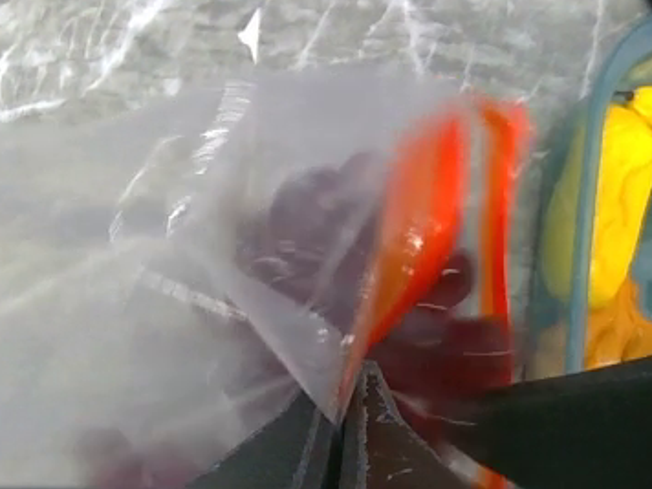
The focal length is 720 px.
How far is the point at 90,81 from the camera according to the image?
0.330 m

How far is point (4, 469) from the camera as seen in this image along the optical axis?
299 millimetres

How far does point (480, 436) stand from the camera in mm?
181

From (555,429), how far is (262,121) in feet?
0.747

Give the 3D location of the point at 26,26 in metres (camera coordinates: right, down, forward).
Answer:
(-0.129, -0.094, 0.324)

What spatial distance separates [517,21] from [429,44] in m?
0.063

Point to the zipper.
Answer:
(429, 211)

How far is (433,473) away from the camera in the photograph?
0.279ft

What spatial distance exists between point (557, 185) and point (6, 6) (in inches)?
10.87

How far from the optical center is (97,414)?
1.021ft

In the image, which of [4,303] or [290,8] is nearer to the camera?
[4,303]

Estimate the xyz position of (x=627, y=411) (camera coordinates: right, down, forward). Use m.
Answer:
(0.071, 0.039, 0.161)

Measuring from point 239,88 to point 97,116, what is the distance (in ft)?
0.218

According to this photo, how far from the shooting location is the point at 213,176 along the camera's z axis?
1.114ft

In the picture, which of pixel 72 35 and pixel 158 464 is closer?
pixel 158 464

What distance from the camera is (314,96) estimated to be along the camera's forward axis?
36.6 centimetres

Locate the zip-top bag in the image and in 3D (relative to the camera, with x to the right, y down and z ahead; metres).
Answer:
(74, 266), at (-0.109, 0.010, 0.319)

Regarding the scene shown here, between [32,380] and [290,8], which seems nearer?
[32,380]

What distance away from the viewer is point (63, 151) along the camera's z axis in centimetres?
32.3
